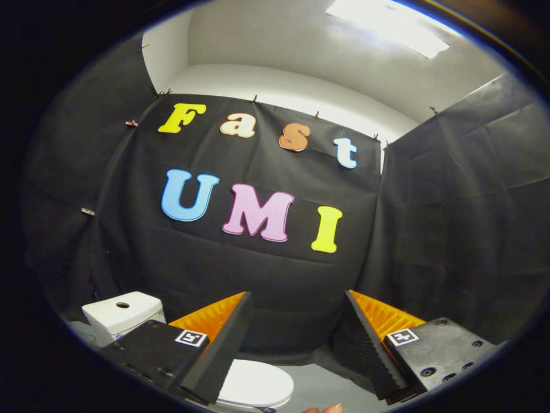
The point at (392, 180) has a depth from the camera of 1142 millimeters.
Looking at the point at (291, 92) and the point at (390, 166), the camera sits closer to the point at (390, 166).
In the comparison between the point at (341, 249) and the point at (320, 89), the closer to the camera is the point at (341, 249).
